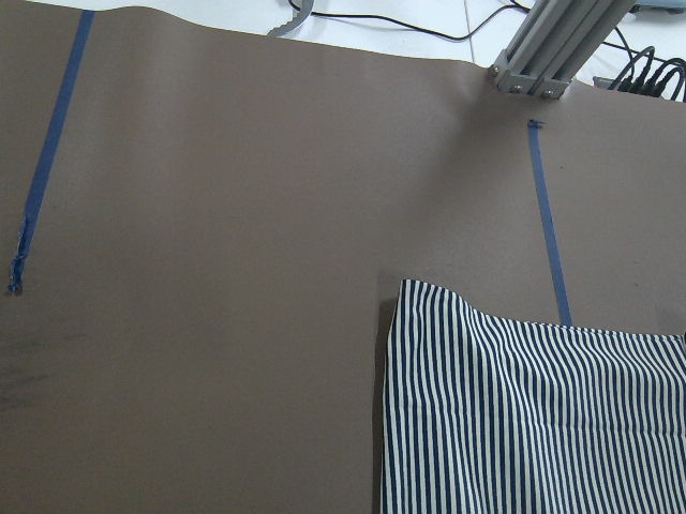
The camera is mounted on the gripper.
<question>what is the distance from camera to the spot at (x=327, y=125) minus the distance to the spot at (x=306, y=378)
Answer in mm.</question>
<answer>86</answer>
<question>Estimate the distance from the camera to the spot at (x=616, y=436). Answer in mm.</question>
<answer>363</answer>
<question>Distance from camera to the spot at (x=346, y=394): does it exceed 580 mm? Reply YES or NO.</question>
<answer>NO.</answer>
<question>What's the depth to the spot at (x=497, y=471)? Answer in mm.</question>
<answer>337</answer>
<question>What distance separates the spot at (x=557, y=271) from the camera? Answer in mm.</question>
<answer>409</answer>
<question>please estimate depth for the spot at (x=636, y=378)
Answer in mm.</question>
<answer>374</answer>
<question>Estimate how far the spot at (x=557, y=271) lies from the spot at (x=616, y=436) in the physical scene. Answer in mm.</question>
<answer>130</answer>
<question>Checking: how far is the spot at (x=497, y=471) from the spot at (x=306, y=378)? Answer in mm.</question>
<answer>144</answer>
